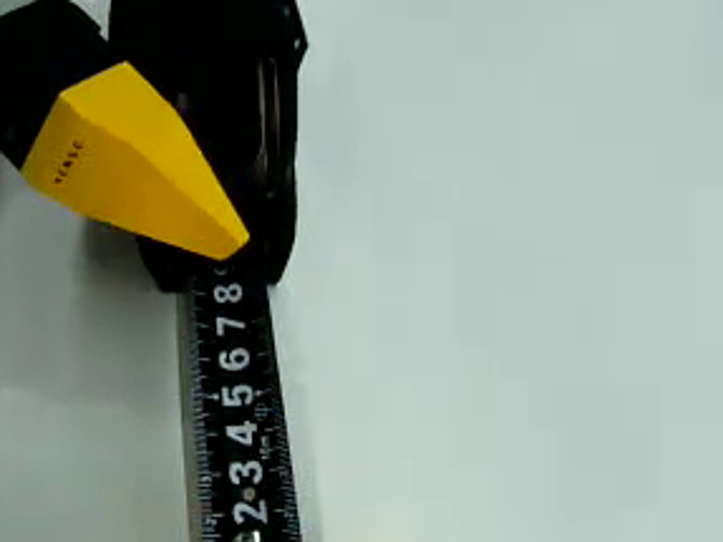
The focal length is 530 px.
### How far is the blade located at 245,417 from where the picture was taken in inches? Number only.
4.7

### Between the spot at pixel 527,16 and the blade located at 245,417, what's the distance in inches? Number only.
10.5

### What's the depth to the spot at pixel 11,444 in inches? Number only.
4.8

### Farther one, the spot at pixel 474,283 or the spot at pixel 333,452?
spot at pixel 474,283

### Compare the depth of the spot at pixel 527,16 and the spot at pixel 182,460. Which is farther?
spot at pixel 527,16

